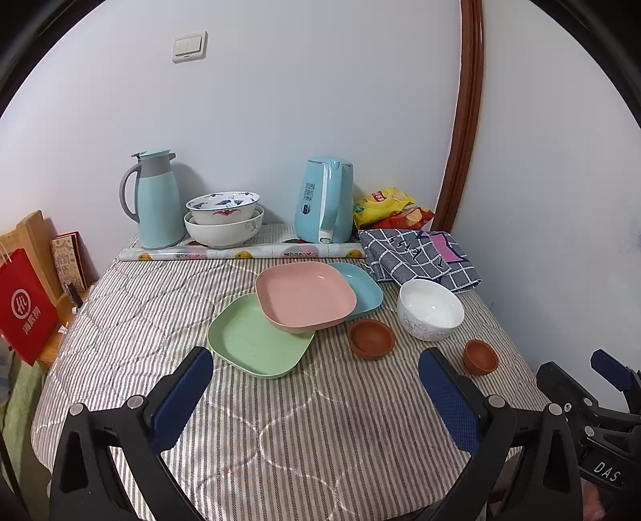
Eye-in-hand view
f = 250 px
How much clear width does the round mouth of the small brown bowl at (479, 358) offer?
64 mm

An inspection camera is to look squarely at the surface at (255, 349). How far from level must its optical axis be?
86°

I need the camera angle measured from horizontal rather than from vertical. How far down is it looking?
32°

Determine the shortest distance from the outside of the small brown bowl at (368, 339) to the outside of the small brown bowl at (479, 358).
121 mm

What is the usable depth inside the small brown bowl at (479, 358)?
19 mm

